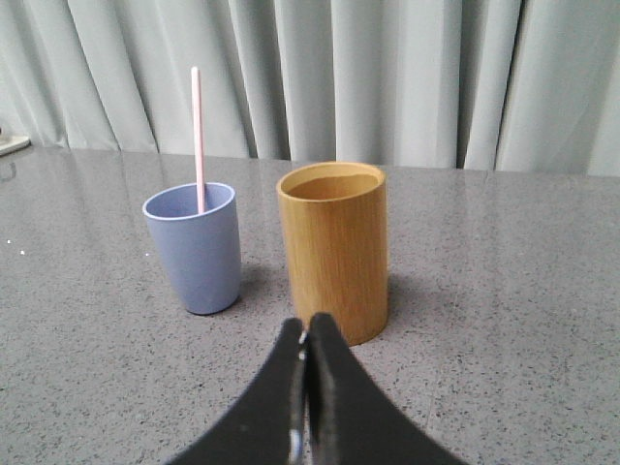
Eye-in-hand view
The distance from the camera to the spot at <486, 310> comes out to 40.6 centimeters.
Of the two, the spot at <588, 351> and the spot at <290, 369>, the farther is the spot at <588, 351>.
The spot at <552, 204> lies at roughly 57.0 centimeters from the camera.
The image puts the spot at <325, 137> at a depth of 80.6 centimeters.
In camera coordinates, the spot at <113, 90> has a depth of 87.6 centimeters.
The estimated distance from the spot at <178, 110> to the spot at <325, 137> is 27.6 centimeters.
